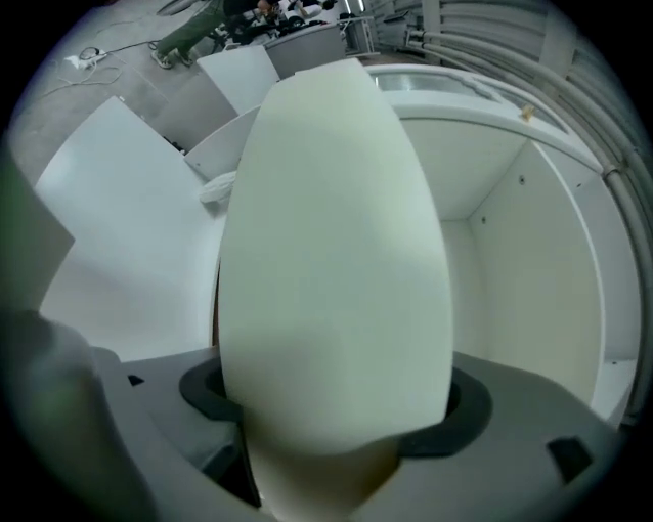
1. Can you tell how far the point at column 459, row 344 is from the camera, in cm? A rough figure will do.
23 cm
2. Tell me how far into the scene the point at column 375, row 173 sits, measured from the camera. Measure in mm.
64 mm
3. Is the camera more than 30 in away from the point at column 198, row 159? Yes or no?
no
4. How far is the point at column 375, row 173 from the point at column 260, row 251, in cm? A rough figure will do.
6 cm
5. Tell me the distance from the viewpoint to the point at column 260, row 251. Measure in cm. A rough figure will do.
6 cm
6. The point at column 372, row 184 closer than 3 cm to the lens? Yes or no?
no
